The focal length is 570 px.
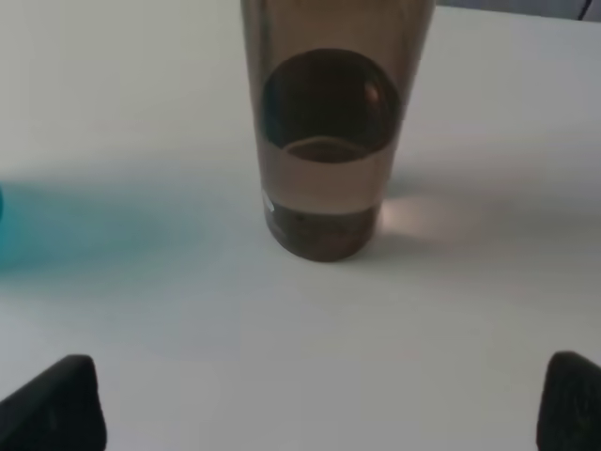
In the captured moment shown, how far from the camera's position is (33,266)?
28.5 centimetres

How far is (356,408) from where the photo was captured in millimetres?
253

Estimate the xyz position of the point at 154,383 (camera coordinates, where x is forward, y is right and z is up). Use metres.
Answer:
(0.253, -0.065, -0.069)

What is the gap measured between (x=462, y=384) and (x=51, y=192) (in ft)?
0.76

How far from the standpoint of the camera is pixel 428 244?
0.29m

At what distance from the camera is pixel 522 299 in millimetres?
282

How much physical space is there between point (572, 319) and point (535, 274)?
0.088ft

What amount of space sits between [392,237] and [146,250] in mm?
125

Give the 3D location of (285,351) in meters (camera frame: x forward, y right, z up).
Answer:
(0.263, -0.008, -0.058)

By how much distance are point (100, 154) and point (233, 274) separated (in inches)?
4.39

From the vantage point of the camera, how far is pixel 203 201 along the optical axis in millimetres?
305

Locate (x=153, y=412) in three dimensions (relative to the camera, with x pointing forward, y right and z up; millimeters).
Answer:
(247, -64, -80)

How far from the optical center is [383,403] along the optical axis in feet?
0.83

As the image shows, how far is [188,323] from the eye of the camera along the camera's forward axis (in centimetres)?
26.7

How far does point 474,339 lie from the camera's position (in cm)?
27.1

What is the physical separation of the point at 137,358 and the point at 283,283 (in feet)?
0.25

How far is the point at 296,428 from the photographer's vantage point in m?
0.25

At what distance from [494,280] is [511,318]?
0.065ft
